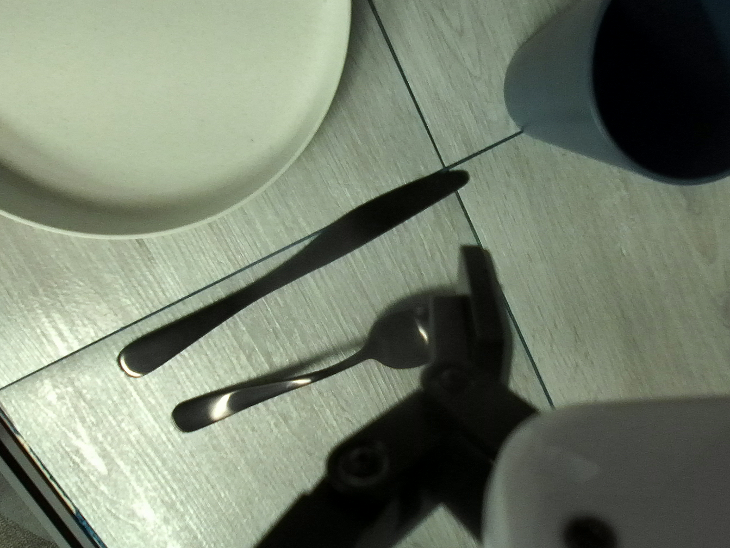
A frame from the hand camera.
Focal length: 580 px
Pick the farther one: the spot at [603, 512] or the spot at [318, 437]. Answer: the spot at [318, 437]
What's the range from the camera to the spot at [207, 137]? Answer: ~34.3 cm
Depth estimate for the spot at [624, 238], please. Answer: ~37.5 cm
